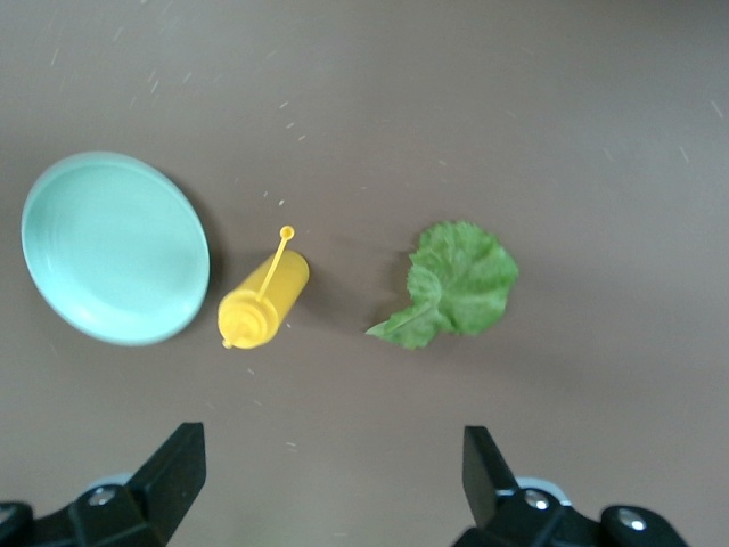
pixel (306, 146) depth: 43.9 cm.
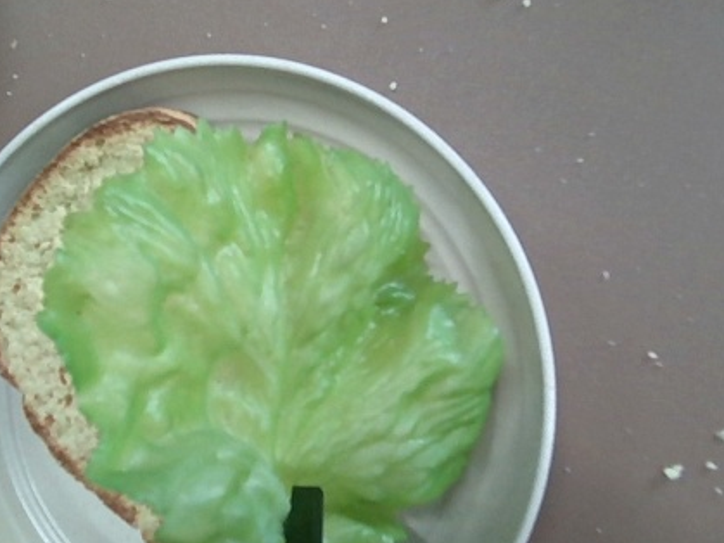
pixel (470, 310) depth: 16.1 cm.
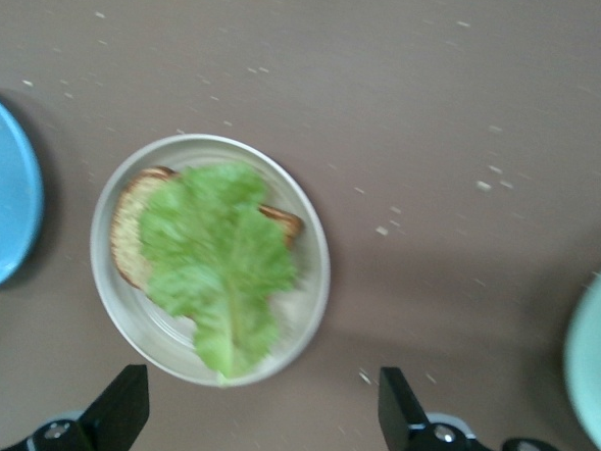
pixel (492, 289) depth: 28.1 cm.
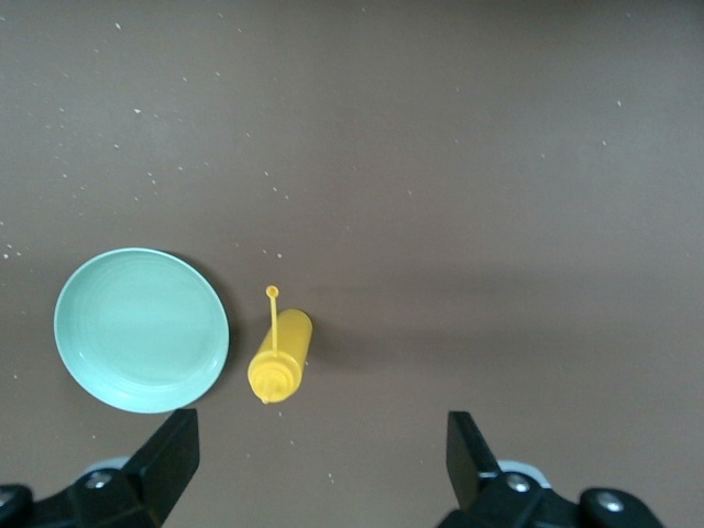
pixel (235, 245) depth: 49.8 cm.
